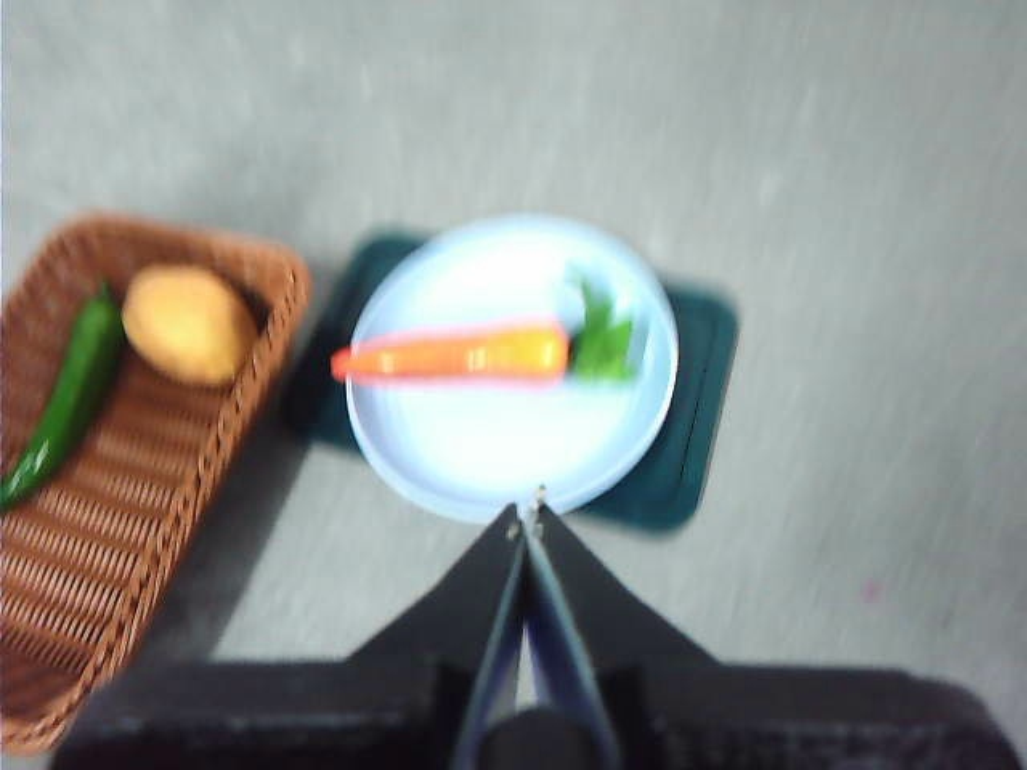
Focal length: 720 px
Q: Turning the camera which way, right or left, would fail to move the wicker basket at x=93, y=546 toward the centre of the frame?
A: right
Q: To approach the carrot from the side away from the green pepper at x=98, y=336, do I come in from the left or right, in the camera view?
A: right
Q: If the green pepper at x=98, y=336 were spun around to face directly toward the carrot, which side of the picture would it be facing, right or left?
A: right
